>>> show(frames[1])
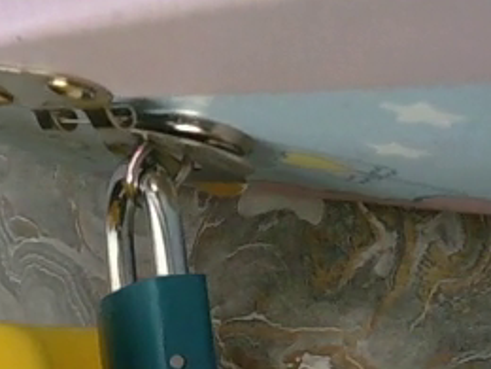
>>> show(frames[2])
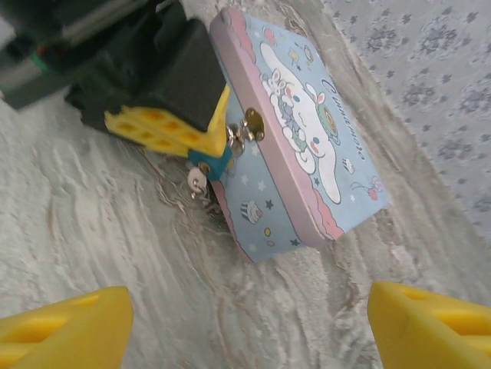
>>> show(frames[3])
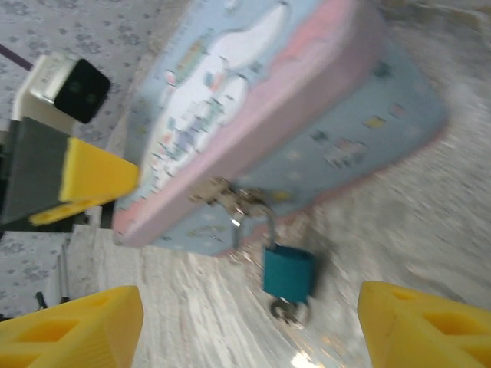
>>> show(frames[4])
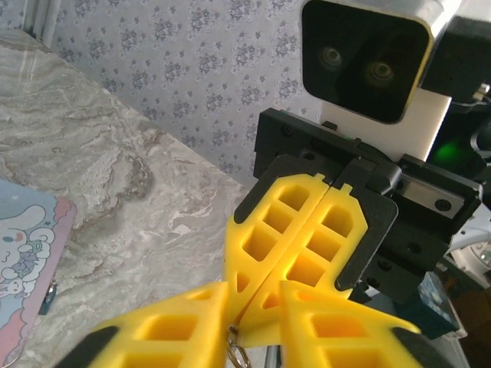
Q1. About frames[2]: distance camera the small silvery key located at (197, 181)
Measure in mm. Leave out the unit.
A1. 167

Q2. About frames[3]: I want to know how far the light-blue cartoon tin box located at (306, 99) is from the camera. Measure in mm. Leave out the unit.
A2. 93

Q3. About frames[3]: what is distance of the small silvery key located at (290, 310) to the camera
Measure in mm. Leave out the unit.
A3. 153

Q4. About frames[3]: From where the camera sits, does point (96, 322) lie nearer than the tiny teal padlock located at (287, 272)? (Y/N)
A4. Y

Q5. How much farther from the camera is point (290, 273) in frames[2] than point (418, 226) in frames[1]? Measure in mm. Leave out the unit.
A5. 148

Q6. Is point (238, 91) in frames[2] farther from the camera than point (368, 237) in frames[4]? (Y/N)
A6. Y

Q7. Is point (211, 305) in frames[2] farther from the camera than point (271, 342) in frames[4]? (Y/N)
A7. Y

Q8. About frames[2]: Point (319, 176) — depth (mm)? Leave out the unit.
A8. 200

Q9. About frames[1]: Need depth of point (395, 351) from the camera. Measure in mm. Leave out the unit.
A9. 122

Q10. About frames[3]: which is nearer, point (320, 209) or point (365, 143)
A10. point (365, 143)

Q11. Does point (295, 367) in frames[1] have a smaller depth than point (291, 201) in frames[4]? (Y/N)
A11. N

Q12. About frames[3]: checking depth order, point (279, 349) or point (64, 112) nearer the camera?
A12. point (279, 349)

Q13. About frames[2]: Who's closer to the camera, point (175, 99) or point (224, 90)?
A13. point (175, 99)

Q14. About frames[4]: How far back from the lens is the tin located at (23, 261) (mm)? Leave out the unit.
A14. 270

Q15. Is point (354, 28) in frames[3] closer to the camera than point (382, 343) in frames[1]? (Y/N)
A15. Y

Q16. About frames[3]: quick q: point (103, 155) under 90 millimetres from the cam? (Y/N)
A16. N

